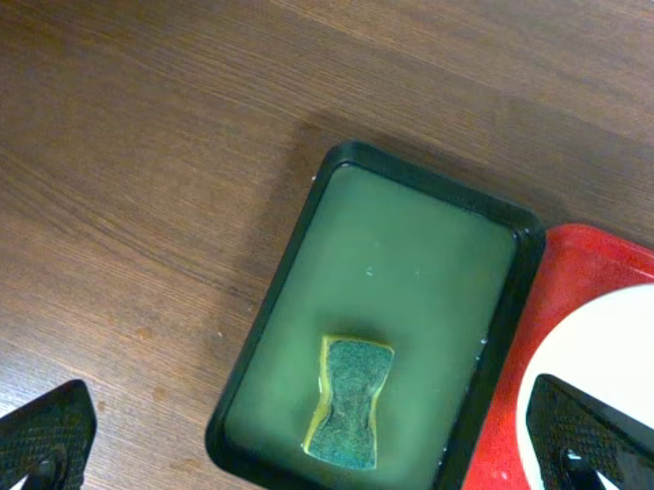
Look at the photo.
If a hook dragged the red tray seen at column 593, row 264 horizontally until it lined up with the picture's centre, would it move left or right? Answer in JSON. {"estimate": "left"}
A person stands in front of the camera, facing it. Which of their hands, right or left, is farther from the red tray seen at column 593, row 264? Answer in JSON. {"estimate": "right"}
